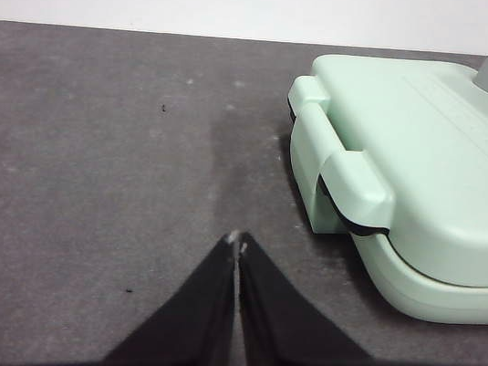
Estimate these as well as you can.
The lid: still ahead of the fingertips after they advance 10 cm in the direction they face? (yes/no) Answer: yes
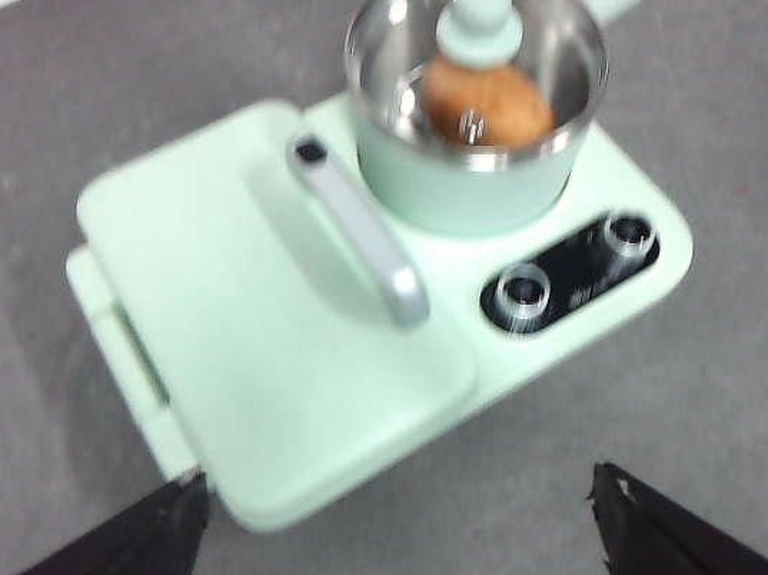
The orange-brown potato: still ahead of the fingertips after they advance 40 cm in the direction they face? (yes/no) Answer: no
